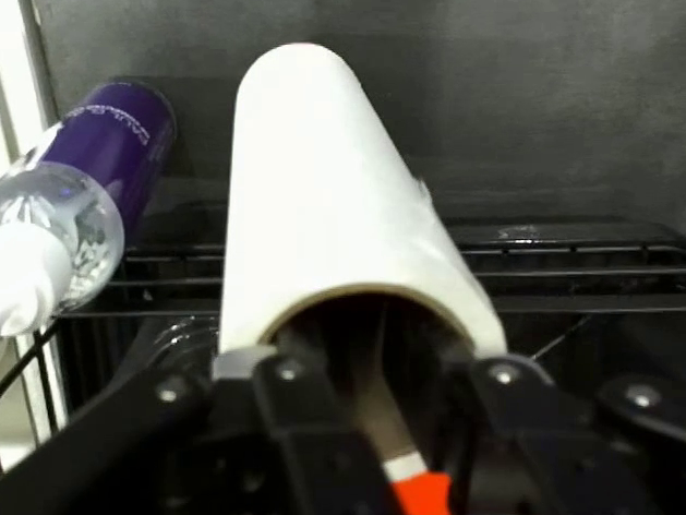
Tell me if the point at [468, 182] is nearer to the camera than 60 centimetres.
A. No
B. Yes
B
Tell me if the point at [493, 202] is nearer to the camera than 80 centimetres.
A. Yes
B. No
A
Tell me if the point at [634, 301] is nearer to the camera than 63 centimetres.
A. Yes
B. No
A
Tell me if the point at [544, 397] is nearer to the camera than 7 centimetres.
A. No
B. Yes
A
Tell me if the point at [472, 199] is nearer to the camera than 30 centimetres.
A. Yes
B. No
B
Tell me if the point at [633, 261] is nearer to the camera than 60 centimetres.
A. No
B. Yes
B
